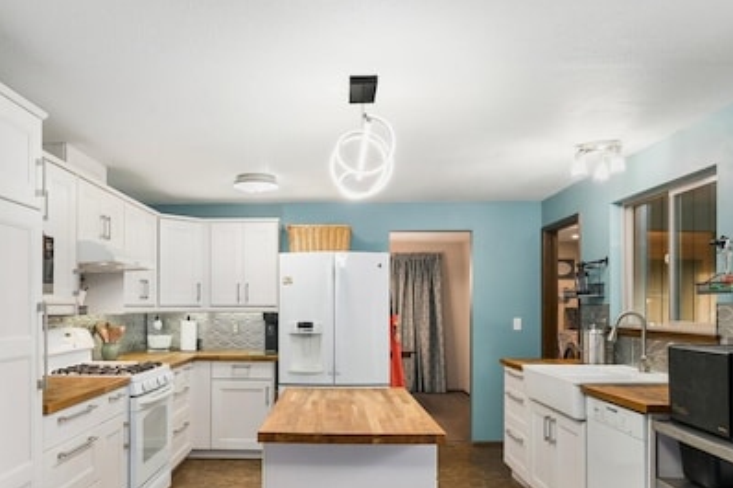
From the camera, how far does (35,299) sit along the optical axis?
2069 millimetres

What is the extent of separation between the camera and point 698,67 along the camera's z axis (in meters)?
2.59

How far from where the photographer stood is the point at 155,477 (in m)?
3.31

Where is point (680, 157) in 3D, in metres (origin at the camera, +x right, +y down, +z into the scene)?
(1.80, -0.48, 3.43)

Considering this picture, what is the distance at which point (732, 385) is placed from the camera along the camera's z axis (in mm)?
1983

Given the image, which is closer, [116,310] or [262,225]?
[116,310]

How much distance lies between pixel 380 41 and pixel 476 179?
252 centimetres

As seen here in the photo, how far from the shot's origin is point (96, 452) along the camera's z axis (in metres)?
2.57

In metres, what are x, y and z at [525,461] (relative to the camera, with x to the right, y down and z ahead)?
(1.12, 1.56, 3.84)

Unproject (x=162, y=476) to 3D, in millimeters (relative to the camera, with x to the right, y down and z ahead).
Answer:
(-1415, 1612, 3458)

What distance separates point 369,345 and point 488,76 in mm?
2413

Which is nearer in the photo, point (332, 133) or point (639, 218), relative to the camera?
point (332, 133)

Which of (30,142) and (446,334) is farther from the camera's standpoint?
(446,334)

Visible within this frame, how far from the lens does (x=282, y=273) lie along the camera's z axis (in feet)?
14.4

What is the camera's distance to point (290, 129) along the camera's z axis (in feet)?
10.4

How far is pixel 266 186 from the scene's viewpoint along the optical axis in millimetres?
4152

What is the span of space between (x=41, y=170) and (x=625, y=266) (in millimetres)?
3798

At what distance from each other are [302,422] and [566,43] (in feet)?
5.90

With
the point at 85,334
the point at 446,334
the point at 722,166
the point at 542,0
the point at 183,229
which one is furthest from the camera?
the point at 446,334

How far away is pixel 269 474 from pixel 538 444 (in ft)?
7.54

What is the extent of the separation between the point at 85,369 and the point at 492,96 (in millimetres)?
2905

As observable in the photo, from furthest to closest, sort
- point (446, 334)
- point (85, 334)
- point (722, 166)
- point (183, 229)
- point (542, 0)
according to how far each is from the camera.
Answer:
point (446, 334)
point (183, 229)
point (85, 334)
point (722, 166)
point (542, 0)

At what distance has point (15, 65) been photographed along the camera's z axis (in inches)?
88.8
